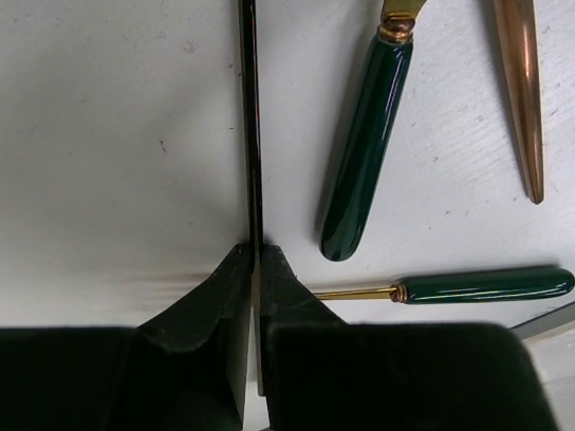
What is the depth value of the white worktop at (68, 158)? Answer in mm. 106 millimeters.
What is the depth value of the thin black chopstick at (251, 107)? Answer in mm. 105 millimeters.
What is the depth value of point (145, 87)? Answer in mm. 96 millimeters.
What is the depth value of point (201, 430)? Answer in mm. 64 millimeters.
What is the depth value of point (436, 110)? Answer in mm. 116 millimeters.
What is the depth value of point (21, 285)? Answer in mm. 139 millimeters.
